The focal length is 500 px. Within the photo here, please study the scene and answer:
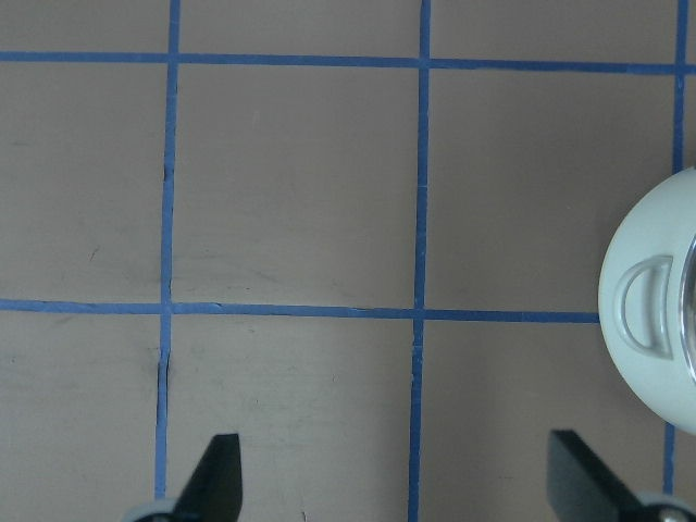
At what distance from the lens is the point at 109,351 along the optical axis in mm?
477

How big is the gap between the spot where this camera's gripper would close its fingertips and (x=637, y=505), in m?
0.07

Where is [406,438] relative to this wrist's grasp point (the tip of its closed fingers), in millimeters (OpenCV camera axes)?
(38, 110, 313)

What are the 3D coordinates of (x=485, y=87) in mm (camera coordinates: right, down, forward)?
(126, -164, 476)

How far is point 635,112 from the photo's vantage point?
475mm

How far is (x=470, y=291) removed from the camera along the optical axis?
1.556 ft

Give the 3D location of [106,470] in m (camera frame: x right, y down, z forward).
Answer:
(-0.234, 0.199, 0.475)

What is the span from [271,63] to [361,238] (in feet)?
0.61

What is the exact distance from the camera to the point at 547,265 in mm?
474

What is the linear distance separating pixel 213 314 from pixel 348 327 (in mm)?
128

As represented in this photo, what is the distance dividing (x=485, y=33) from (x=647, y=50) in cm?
15.5

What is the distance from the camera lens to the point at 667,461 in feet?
1.54

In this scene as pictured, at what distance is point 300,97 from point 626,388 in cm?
41.3

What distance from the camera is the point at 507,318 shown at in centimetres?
47.4

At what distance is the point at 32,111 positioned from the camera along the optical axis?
0.48 metres

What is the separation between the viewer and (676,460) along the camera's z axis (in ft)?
1.54

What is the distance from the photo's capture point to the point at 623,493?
11.1 centimetres

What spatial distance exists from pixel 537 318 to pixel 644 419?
13.8 cm

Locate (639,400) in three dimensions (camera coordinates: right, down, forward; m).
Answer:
(0.270, 0.132, 0.472)

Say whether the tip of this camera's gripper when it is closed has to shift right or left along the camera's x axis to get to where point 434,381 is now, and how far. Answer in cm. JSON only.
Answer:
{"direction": "right", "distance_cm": 6.5}

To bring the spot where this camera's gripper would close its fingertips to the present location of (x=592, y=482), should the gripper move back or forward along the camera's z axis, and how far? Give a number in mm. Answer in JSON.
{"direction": "back", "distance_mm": 43}

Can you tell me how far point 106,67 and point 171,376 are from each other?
0.30 m
